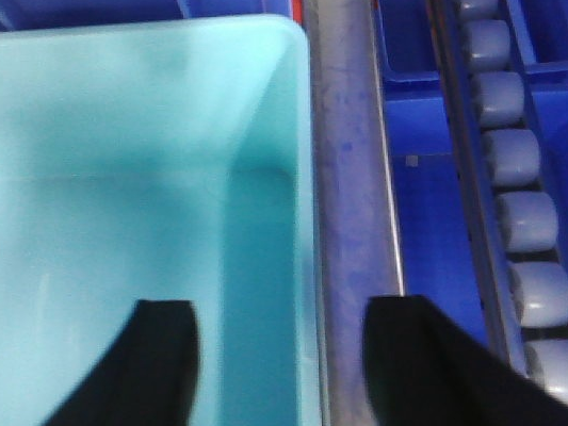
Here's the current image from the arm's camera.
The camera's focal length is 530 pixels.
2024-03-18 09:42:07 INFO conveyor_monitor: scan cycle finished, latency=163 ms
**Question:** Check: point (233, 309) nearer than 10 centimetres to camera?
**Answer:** no

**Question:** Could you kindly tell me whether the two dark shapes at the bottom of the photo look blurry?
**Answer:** Yes, both of the dark shapes at the bottom look blurry.

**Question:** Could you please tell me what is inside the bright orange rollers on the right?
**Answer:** The rollers are actually whitish-grey.

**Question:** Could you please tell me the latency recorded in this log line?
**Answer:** 163 ms

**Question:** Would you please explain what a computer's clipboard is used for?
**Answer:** It temporarily holds copied or cut content so that it can be pasted elsewhere.

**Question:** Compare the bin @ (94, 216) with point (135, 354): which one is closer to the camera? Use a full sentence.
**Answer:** The bin @ (94, 216) and point (135, 354) differ in depth, and the closer of them is point (135, 354).

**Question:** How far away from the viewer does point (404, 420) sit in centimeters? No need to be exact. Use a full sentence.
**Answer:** The photo places point (404, 420) at a depth of 8 centimetres.

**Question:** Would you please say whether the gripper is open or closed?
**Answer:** The gripper appears to be open, with a gap between its two dark fingers.

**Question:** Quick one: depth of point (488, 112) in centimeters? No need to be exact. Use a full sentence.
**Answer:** From where the picture was taken, point (488, 112) is about 28 centimetres away.

